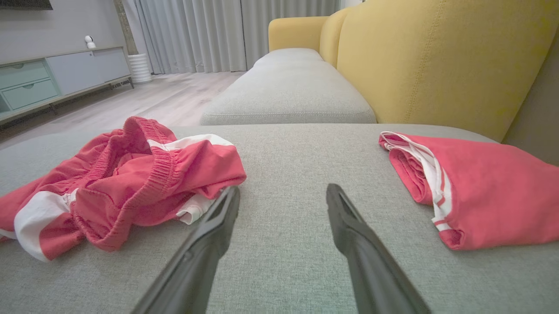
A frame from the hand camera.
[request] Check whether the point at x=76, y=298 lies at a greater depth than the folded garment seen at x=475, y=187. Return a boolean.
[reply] False
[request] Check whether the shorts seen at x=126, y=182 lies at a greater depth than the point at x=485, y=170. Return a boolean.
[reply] False
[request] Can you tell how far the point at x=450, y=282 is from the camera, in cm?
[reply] 16.4 centimetres.
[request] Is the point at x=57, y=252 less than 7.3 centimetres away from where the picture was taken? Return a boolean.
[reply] False
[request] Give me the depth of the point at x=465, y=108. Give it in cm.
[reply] 52.2 centimetres.
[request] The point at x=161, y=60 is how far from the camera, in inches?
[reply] 141.2 inches.
